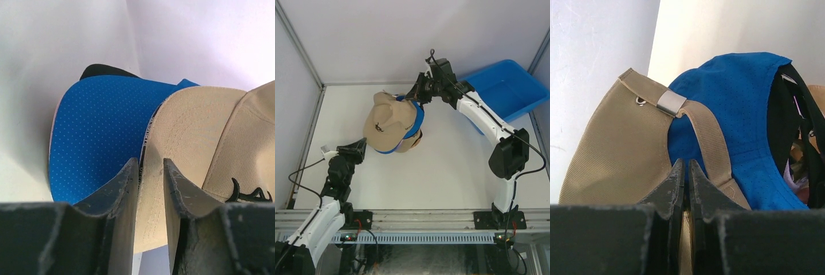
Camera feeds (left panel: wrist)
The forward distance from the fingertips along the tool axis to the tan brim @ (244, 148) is 4 cm.
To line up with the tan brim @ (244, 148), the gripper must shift right.
